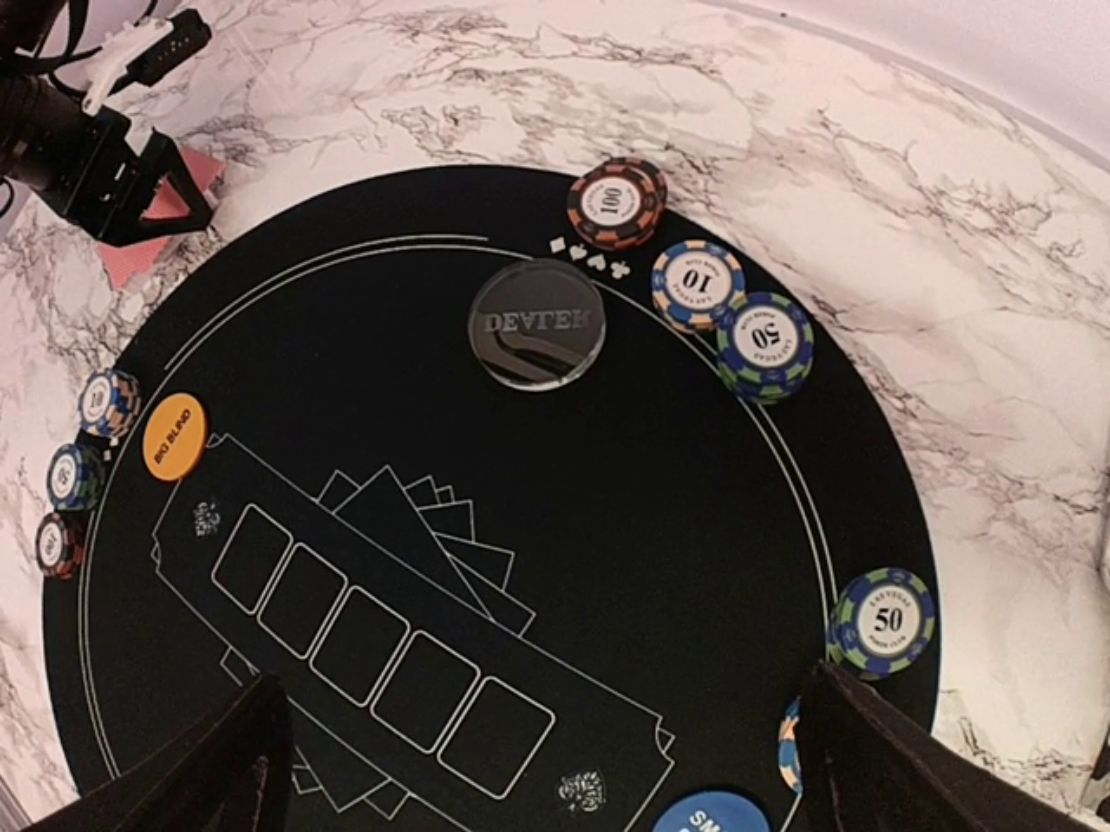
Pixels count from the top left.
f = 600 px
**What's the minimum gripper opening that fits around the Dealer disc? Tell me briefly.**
Approximately 61 millimetres.

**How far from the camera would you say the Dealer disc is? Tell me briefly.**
257 millimetres from the camera.

